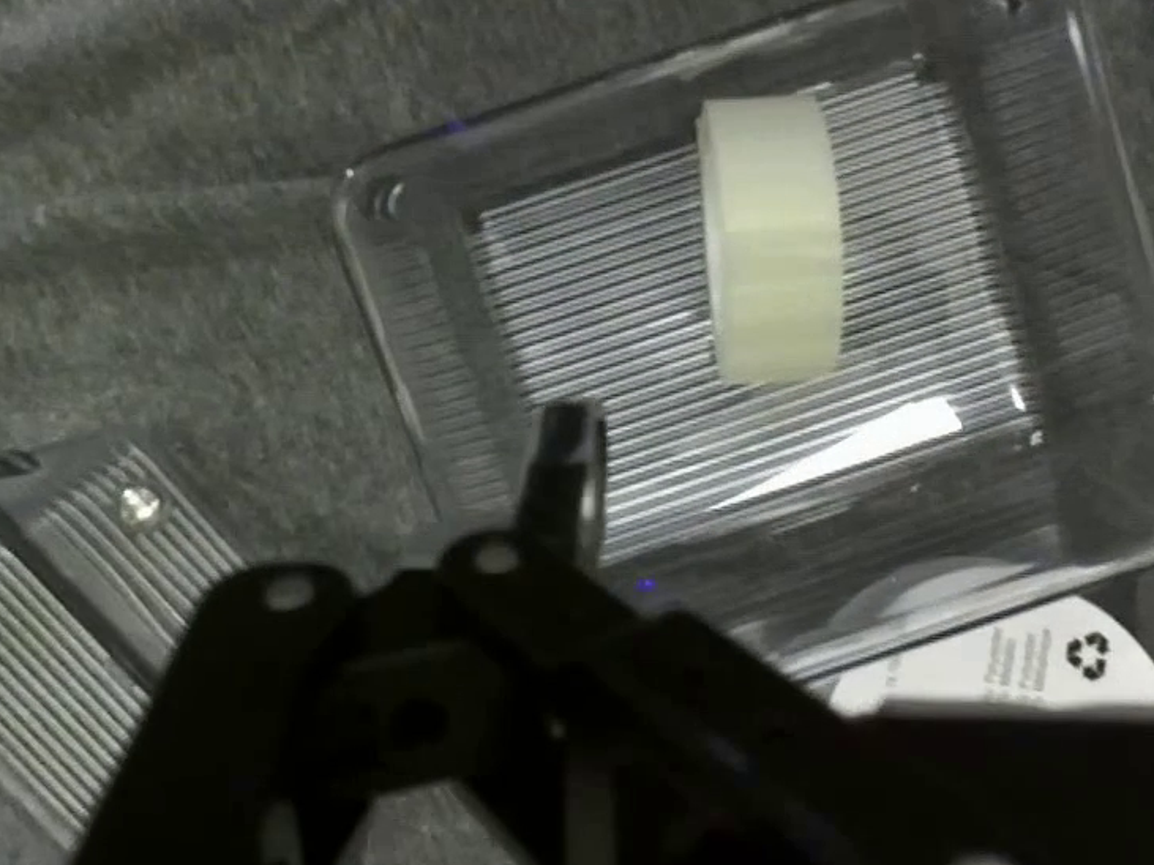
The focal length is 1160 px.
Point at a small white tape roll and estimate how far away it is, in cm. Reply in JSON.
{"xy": [761, 136], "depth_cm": 20.3}
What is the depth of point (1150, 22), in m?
0.246
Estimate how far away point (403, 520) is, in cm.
25.7
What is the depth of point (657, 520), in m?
0.257
